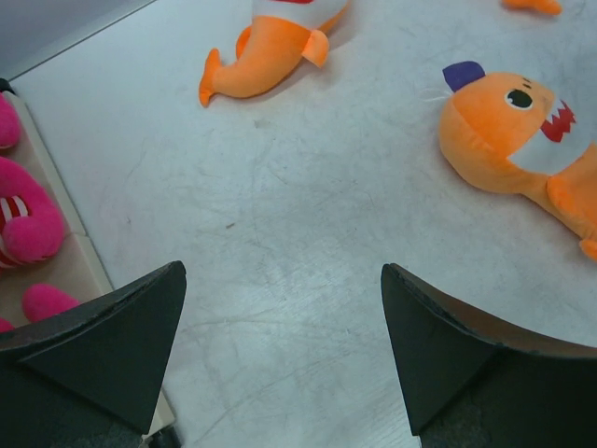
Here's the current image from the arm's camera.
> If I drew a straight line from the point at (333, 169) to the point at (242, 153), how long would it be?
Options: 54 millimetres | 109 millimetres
109 millimetres
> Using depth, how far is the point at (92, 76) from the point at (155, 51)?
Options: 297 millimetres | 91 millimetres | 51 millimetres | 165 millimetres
91 millimetres
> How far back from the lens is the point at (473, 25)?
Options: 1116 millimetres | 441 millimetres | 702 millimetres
441 millimetres
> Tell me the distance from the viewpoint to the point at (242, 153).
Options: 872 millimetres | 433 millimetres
433 millimetres
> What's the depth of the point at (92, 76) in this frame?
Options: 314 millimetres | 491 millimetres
491 millimetres
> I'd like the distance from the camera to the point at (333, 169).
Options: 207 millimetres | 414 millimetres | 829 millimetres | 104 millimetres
414 millimetres
